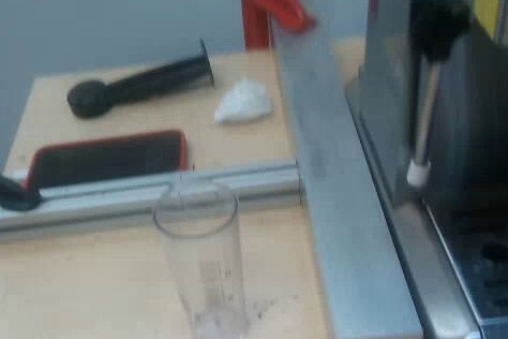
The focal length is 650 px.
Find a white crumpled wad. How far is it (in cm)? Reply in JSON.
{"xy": [243, 99], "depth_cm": 64.6}
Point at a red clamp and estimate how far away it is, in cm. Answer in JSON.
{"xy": [273, 8], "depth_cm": 69.5}
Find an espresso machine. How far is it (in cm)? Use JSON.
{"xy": [483, 147], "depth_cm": 43.4}
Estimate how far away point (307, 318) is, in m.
0.467
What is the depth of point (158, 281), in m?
0.510
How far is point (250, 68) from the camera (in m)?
0.731
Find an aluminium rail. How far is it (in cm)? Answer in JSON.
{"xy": [86, 201], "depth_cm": 55.0}
